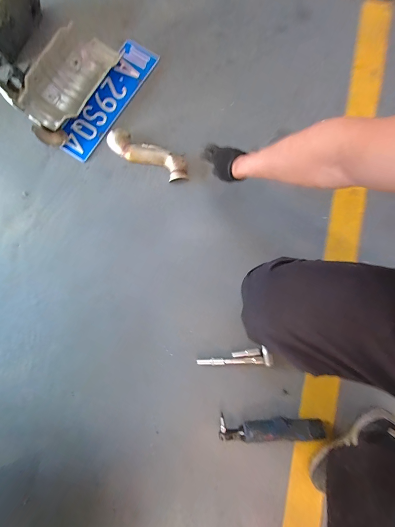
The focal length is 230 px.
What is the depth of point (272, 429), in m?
0.610
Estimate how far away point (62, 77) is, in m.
0.679
